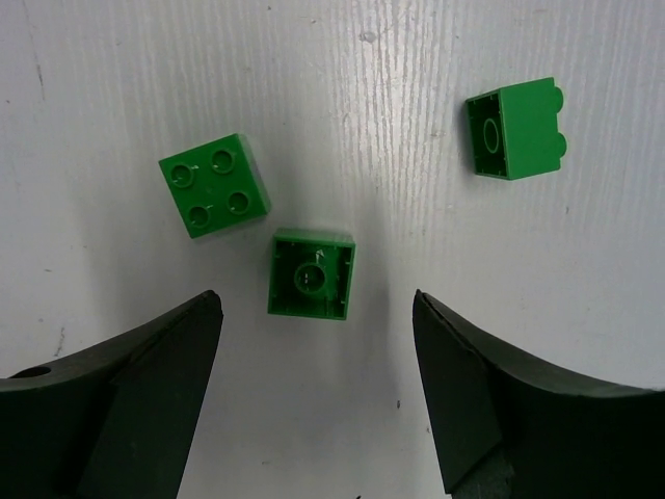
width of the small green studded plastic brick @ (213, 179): 3 centimetres
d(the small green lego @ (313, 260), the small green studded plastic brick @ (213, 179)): 5 centimetres
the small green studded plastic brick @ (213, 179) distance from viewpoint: 15 centimetres
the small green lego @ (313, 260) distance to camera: 16 centimetres
